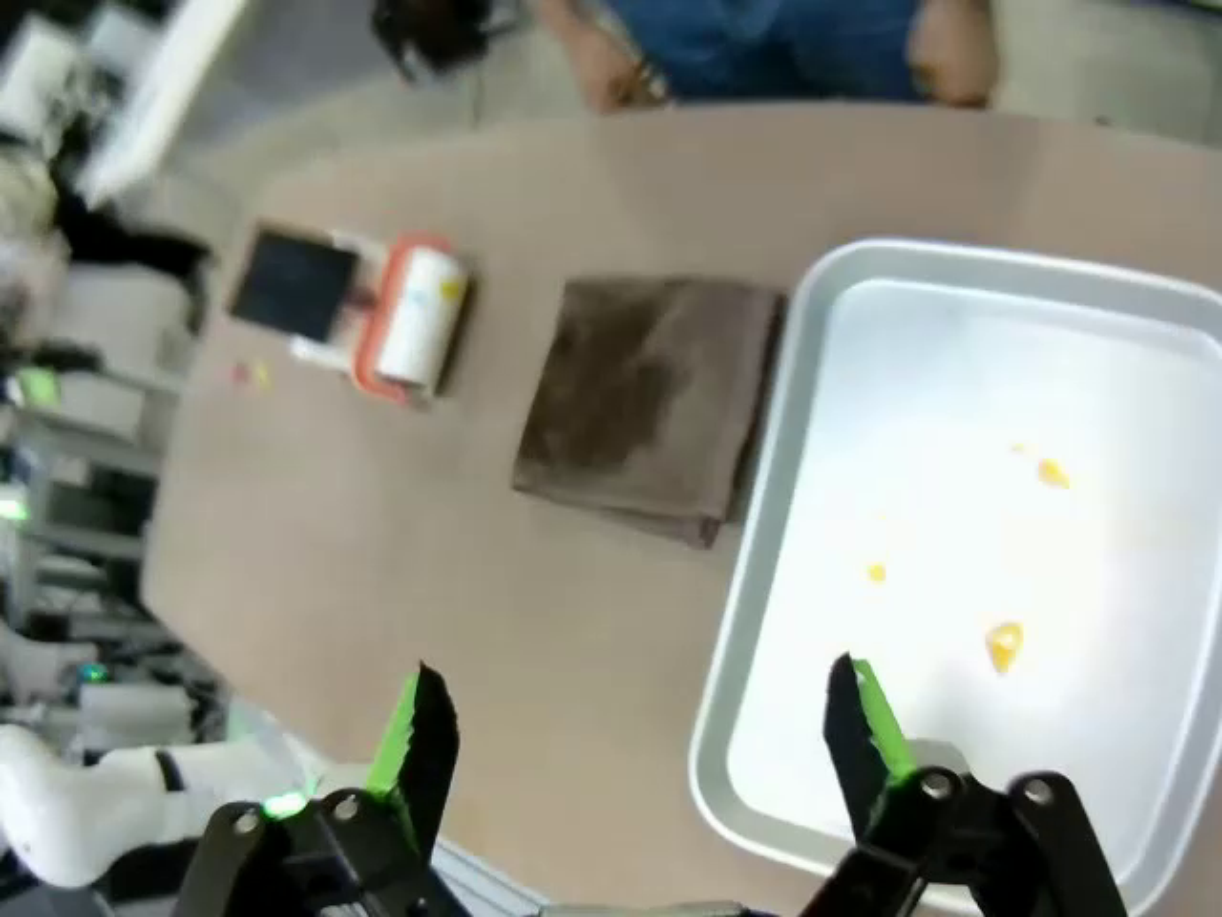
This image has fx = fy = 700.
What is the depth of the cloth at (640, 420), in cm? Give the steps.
Actual span ≈ 16.1 cm
Edge pixels: (614, 513), (681, 279)
Apparent span = √((681 - 614)² + (513 - 279)²) = 243 px
Distance = focal length · actual span / apparent span = 700 · 16.1 / 243 = 46.4 cm
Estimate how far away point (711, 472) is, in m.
0.407
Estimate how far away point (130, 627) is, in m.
1.820
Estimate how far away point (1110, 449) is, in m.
0.316
